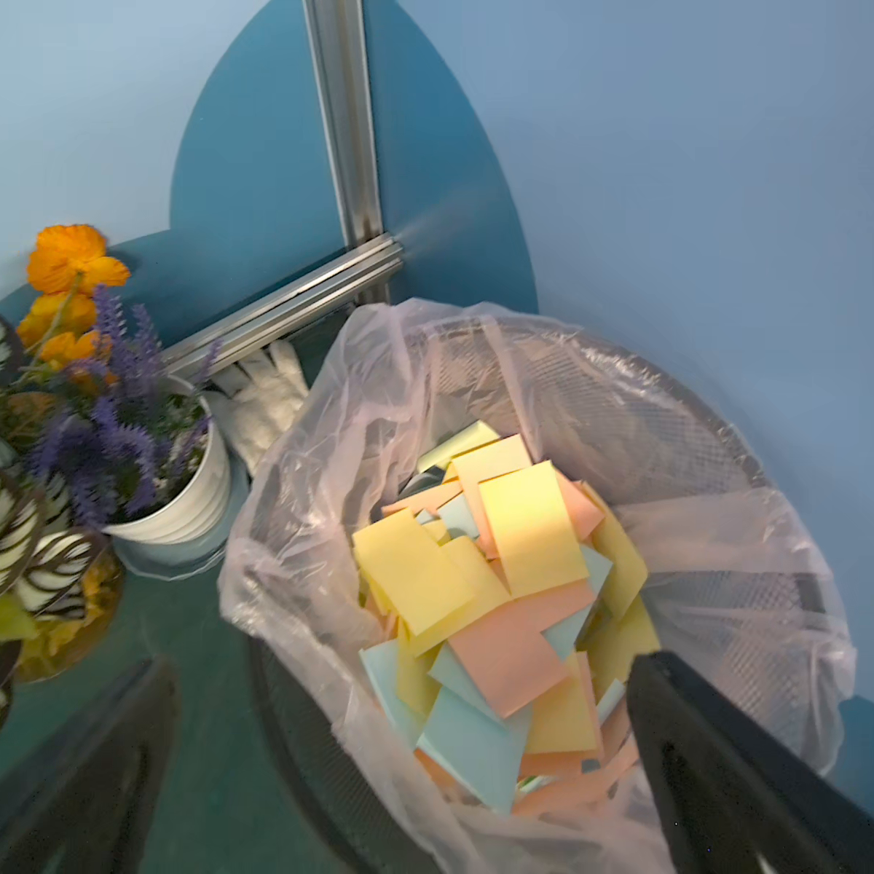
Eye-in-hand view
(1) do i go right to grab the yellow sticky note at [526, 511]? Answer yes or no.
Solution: yes
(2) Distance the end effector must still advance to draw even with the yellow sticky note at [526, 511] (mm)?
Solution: approx. 187 mm
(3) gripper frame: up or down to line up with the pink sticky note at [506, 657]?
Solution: down
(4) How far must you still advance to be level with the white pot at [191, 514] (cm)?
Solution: approx. 27.1 cm
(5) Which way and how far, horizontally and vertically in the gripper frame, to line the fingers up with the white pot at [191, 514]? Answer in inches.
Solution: left: 6.6 in; down: 6.2 in
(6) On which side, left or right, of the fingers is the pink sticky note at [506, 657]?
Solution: right
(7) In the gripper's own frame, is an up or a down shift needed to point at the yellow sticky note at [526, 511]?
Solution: down
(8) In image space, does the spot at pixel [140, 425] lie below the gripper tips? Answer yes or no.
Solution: no
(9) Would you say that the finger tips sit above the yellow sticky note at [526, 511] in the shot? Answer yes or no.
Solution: no
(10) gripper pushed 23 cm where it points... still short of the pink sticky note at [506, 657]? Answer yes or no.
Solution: no
